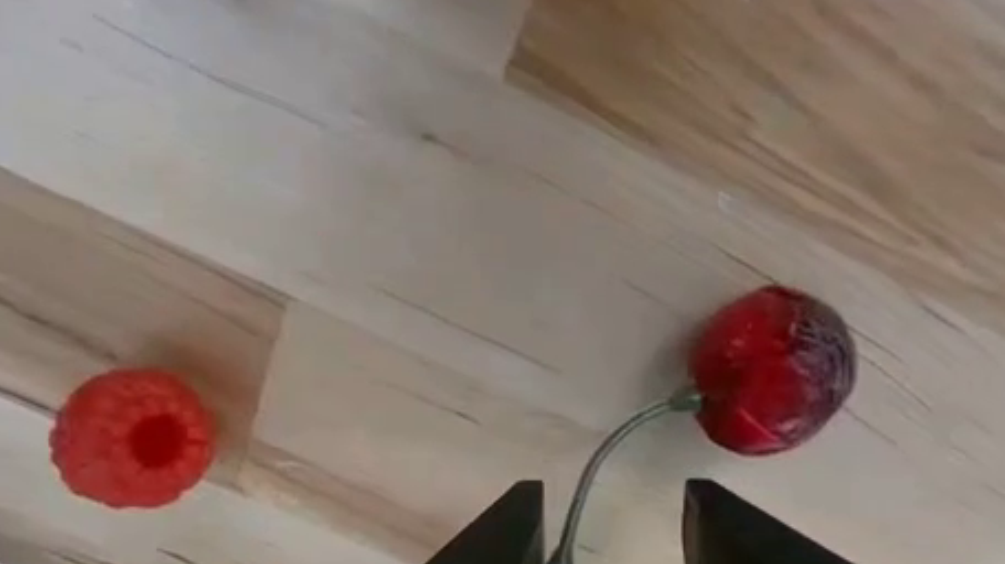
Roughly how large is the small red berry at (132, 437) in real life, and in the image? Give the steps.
True span ≈ 2.1 cm
Endpoints: (132, 371), (132, 505)
Apparent span = 505 − 371 = 134 px
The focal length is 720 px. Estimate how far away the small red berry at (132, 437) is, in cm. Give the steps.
Distance = focal length × true span / apparent span = 720 × 2.1 / 134 = 11.3 cm
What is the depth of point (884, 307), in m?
0.108
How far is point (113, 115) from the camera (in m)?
0.104
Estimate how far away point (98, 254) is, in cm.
11.5
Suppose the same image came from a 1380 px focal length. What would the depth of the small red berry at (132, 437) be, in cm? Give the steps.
Distance = focal length × true span / apparent span = 1380 × 2.1 / 134 = 21.6 cm
